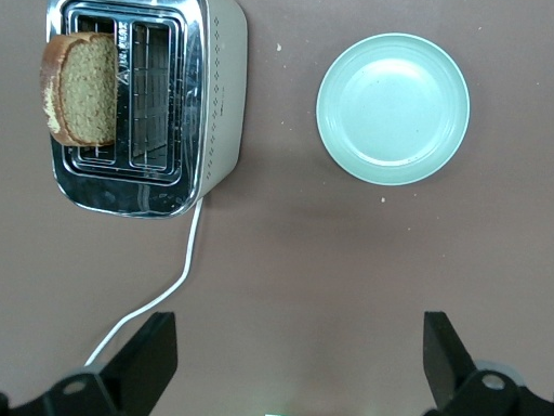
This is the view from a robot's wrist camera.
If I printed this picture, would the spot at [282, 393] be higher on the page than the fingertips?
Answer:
no
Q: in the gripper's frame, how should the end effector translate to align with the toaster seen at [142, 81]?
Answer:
17.3 cm to the left, 11.9 cm up
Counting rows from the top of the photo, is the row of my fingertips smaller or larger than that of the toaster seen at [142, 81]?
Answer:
larger
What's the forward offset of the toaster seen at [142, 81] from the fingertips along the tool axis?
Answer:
25.8 cm
